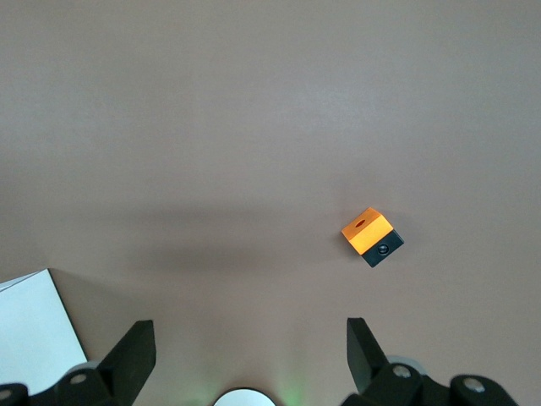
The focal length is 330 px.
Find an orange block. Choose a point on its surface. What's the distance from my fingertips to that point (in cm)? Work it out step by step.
Where the fingertips would meet: at (250, 323), depth: about 16.4 cm
Orange block: at (365, 232), depth: about 54.9 cm
Ahead = object depth - fingertip depth = 54.9 - 16.4 = 38.5 cm
Right of the fingertips: about 16.7 cm
Down from the fingertips: about -1.3 cm
Total distance = sqrt(ahead^2 + right^2 + down^2) = sqrt(38.5^2 + 16.7^2 + (-1.3)^2) = 42.0 cm
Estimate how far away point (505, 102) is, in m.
0.581
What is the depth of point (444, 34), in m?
0.565
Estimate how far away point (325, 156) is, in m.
0.604
